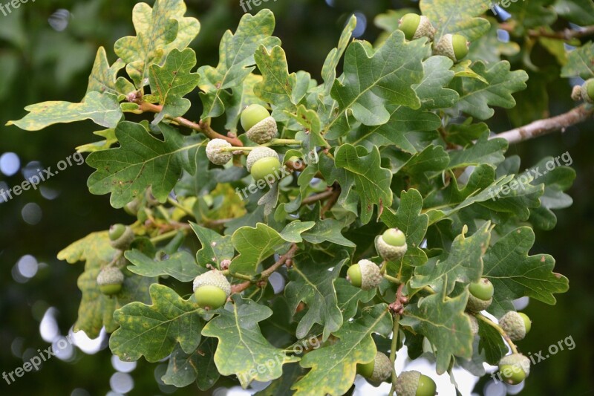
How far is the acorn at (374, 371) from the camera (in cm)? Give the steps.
Endpoints: (357, 374), (387, 355)
Actual size ≈ 2.1 cm
Size in the image = √((387 − 357)² + (374 − 355)²) = 36 px
Focal length ≈ 2060 px
Depth = focal length × actual size / size in the image = 2060 × 2.1 / 36 = 120.2 cm
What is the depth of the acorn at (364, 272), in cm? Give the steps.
Endpoints: (346, 276), (382, 276)
Actual size ≈ 2.1 cm
Size in the image = 382 − 346 = 36 px
Depth = focal length × actual size / size in the image = 2060 × 2.1 / 36 = 120.2 cm
